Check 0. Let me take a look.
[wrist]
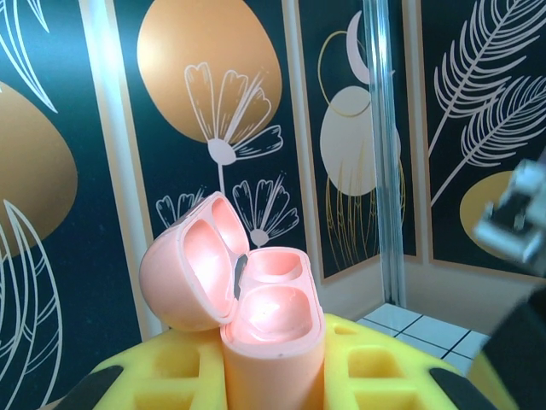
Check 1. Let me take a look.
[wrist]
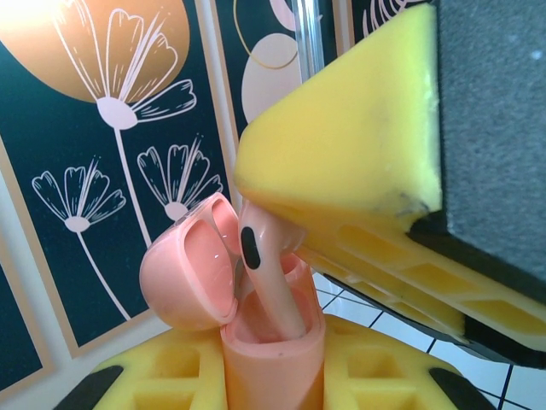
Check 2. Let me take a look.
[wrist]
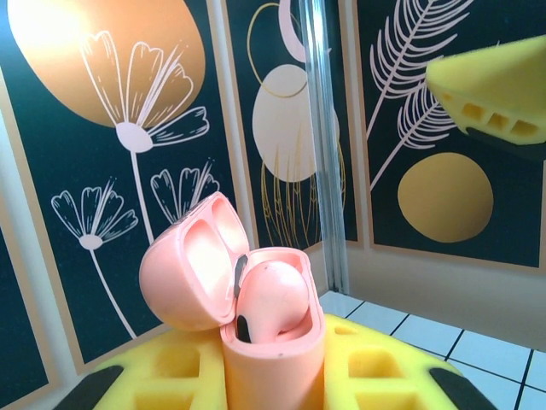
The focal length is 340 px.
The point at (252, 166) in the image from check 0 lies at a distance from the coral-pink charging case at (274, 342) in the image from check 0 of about 21.9 inches.
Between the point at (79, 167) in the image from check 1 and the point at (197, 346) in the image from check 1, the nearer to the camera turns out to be the point at (197, 346) in the image from check 1.
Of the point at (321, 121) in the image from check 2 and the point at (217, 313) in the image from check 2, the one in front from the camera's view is the point at (217, 313) in the image from check 2.
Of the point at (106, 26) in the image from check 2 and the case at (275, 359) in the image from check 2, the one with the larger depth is the point at (106, 26) in the image from check 2.
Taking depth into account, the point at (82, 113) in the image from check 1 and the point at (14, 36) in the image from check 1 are 4.0 inches apart.
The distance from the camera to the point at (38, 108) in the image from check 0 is 16.2 inches.
